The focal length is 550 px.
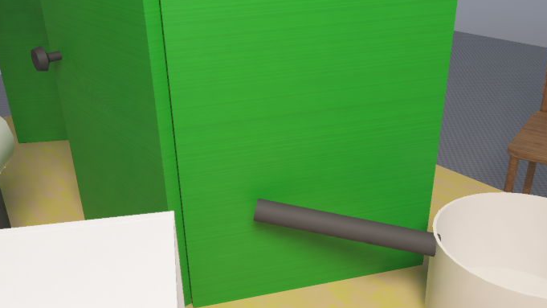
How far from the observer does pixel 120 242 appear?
26.1 centimetres

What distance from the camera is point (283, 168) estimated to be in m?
0.523

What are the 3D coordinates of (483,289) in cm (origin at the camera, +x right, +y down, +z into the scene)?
(17.2, 11.2, 45.6)

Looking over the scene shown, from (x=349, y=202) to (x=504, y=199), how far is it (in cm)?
16.3

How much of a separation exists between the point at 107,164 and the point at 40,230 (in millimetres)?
327

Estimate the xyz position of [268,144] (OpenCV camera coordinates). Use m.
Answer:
(-0.005, -0.009, 0.507)

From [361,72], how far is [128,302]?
343 millimetres

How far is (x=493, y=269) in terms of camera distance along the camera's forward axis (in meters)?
0.610

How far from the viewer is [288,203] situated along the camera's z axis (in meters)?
0.540

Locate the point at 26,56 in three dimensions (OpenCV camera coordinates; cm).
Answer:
(-40.8, -16.1, 89.1)

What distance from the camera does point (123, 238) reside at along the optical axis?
0.264 metres

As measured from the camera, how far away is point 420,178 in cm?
57.3

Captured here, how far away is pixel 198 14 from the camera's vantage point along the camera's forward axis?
442mm

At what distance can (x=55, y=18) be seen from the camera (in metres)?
0.577

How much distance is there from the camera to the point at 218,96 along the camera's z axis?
1.557 ft

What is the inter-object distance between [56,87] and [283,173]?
56.2cm
